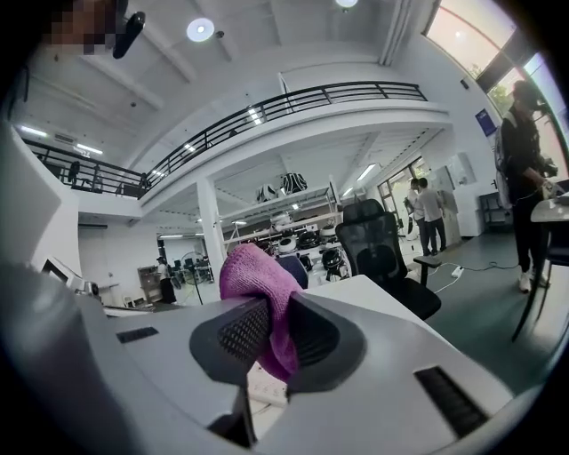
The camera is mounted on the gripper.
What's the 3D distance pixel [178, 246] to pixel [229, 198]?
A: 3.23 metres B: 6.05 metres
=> A
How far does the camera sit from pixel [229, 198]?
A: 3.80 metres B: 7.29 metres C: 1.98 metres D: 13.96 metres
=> A
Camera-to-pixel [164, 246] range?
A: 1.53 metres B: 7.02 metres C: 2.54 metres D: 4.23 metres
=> D
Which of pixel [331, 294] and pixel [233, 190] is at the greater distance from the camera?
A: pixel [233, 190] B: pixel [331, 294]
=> A
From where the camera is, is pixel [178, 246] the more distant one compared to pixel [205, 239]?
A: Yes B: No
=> A
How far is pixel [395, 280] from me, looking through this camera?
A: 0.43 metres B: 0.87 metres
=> B
